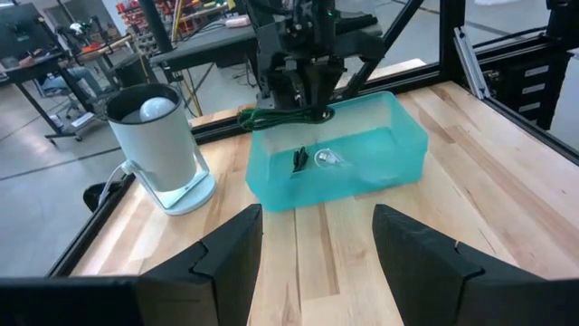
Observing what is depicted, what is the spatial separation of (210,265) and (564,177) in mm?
621

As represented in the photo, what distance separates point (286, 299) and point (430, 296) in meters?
0.367

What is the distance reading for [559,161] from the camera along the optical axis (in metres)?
0.508

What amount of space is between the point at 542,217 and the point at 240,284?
1.679 feet

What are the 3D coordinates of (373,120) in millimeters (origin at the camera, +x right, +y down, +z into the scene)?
(181, -103, 657)

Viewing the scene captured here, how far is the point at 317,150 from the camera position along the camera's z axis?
65.0 cm

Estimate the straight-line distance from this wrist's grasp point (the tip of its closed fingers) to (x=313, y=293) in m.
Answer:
0.329

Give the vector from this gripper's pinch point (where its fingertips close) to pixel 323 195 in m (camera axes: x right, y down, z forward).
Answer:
(0.046, 0.032, 0.425)

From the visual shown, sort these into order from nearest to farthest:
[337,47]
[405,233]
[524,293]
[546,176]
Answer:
[524,293] → [405,233] → [337,47] → [546,176]

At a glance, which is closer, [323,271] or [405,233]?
[405,233]

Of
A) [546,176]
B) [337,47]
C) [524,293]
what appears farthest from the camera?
[546,176]

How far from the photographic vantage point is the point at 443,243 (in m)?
0.074

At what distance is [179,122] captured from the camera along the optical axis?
521 mm

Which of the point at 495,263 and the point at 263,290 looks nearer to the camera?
the point at 495,263

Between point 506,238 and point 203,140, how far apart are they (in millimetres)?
778

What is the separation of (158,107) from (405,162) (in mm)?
438

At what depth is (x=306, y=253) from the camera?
0.466m

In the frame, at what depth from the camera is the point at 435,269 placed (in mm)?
67

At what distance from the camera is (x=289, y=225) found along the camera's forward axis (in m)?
0.534

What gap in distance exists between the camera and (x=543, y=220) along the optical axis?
41.5 cm

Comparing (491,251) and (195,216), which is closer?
(491,251)

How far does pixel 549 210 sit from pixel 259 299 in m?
0.443

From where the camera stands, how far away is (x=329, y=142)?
668mm

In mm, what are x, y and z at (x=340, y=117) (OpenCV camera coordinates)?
(107, -110, 649)

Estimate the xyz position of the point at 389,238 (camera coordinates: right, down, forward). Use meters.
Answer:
(0.030, 0.022, 0.091)

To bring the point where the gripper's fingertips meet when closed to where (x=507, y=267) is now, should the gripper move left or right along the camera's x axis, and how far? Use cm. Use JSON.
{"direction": "right", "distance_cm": 3.5}

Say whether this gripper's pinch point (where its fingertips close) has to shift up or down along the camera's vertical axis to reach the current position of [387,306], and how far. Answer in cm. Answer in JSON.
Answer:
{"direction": "down", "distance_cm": 15.4}
